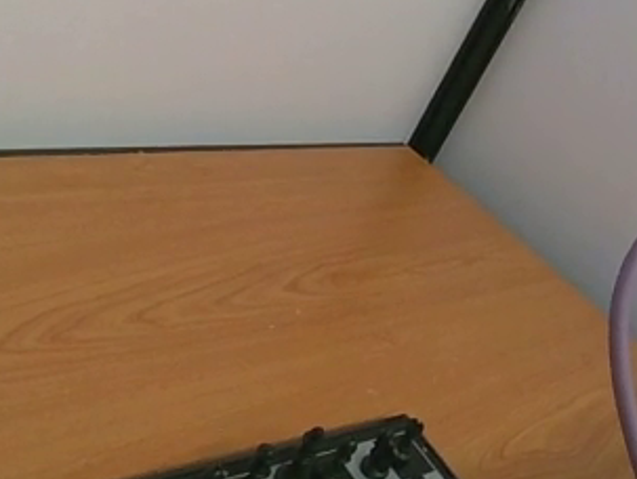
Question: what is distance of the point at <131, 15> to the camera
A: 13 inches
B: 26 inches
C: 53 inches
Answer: B: 26 inches

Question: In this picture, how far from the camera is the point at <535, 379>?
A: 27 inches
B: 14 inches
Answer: A: 27 inches

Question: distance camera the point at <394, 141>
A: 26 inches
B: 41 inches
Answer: B: 41 inches

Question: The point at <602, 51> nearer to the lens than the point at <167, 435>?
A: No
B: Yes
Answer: A: No

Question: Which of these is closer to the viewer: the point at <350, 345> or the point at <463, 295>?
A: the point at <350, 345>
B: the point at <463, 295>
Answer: A: the point at <350, 345>

